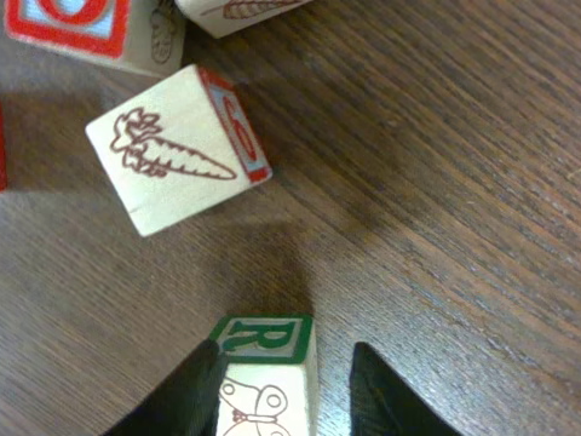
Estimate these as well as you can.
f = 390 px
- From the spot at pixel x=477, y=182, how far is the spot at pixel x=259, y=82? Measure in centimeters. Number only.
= 6.8
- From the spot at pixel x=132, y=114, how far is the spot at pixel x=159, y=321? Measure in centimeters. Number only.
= 7.4
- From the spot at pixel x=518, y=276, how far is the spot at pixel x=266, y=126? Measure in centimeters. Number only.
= 8.6
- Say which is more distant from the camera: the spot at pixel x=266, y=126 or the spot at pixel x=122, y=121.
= spot at pixel x=266, y=126
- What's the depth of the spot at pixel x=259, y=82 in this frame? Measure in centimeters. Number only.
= 11.4
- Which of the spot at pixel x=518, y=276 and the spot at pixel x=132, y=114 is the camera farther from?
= spot at pixel x=518, y=276
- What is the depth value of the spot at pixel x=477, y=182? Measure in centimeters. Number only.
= 11.1
